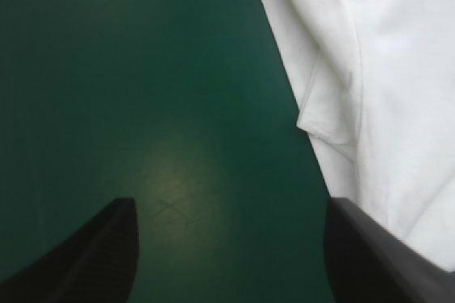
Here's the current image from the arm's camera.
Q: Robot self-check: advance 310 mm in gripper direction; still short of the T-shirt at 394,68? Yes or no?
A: No.
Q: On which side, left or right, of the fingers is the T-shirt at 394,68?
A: Right.
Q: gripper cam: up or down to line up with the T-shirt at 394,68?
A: Up.
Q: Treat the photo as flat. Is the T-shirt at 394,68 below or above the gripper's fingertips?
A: Above.
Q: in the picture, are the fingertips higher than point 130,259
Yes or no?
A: Yes.
